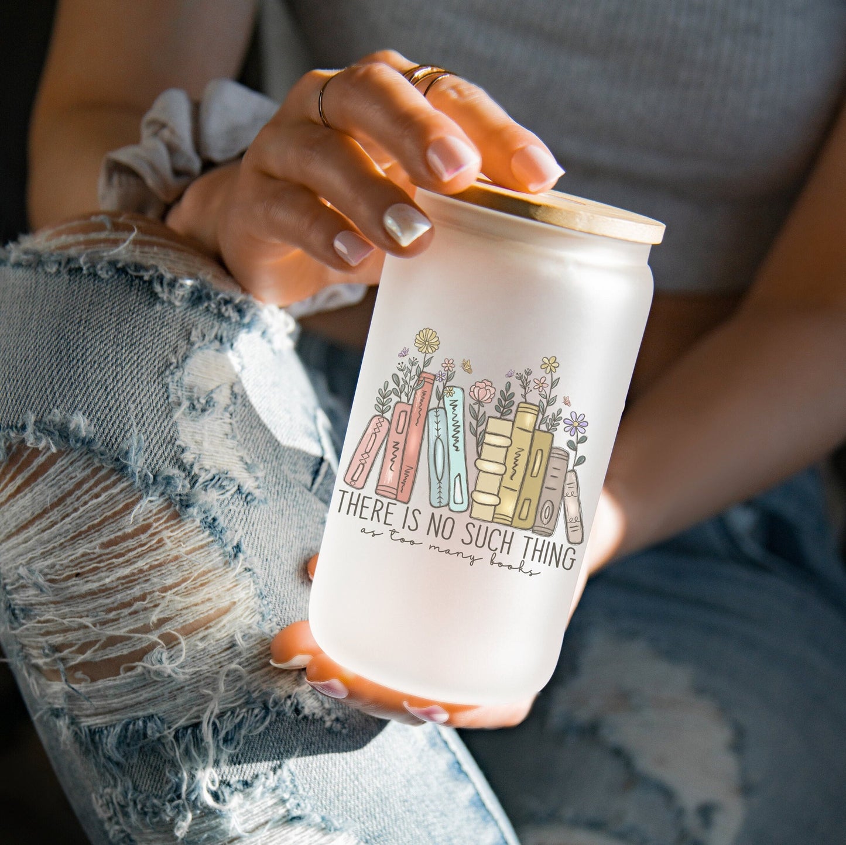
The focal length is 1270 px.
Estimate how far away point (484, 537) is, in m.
0.34
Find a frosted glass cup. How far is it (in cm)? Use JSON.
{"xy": [482, 444], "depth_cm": 34.0}
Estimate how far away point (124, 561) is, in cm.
38.4
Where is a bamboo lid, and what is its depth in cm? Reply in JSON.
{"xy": [565, 212], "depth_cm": 32.3}
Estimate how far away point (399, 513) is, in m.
0.35
